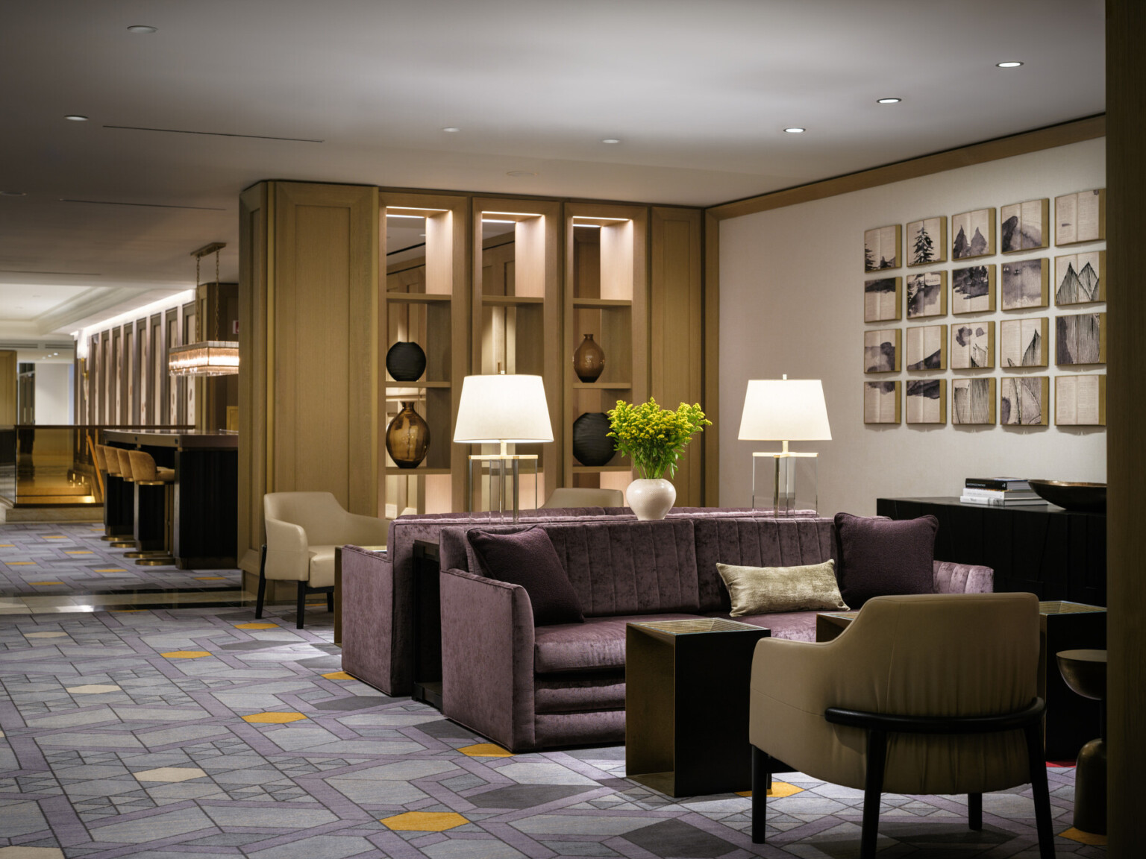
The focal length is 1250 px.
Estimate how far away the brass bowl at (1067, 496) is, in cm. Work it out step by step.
Endpoints: (1030, 487), (1106, 491)
True size ≈ 33.6 cm
Size in pixels = sqrt((1106 - 1030)^2 + (491 - 487)^2) = 76 px
Distance from the camera = focal length * true size / size in pixels = 1250 * 33.6 / 76 = 552.6 cm
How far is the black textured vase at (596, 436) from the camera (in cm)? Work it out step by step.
Endpoints: (595, 412), (595, 466)
True size ≈ 37.6 cm
Size in pixels = 466 - 412 = 54 px
Distance from the camera = focal length * true size / size in pixels = 1250 * 37.6 / 54 = 870.4 cm
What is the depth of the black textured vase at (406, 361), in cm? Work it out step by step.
Endpoints: (385, 361), (426, 361)
True size ≈ 27.0 cm
Size in pixels = 426 - 385 = 41 px
Distance from the camera = focal length * true size / size in pixels = 1250 * 27.0 / 41 = 823.2 cm
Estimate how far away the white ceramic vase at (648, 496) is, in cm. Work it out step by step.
Endpoints: (625, 498), (675, 498)
True size ≈ 21.3 cm
Size in pixels = 675 - 625 = 50 px
Distance from the camera = focal length * true size / size in pixels = 1250 * 21.3 / 50 = 532.5 cm
